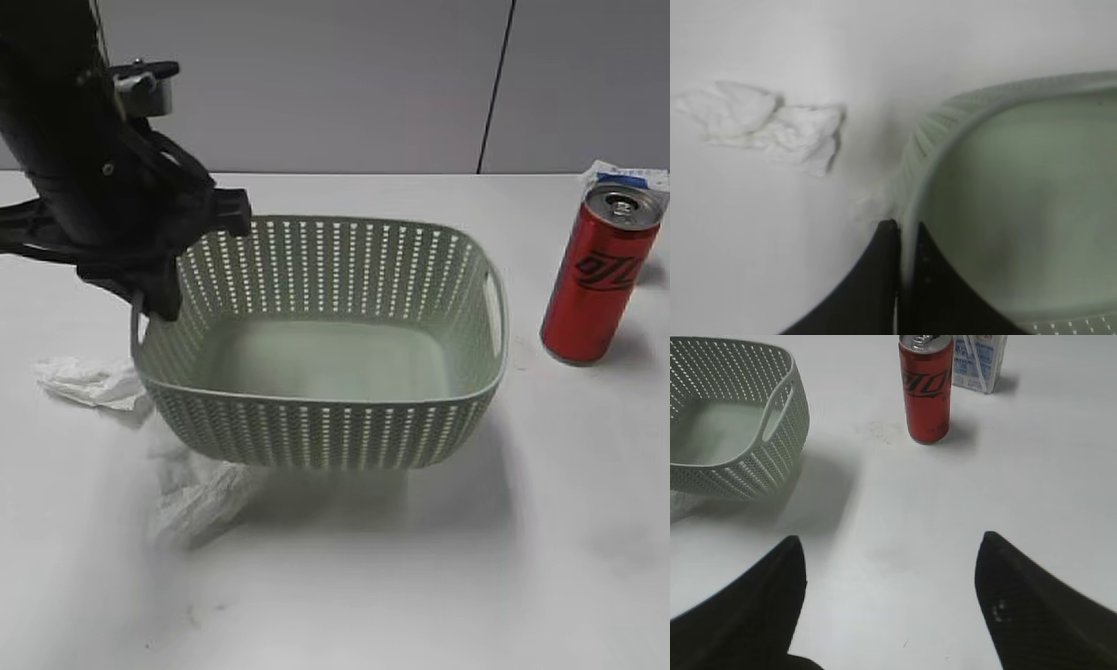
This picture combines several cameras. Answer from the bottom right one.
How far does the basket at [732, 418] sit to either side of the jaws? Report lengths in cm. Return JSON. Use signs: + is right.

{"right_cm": -19.4}

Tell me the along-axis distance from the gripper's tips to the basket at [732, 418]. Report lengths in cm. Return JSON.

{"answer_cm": 33.9}

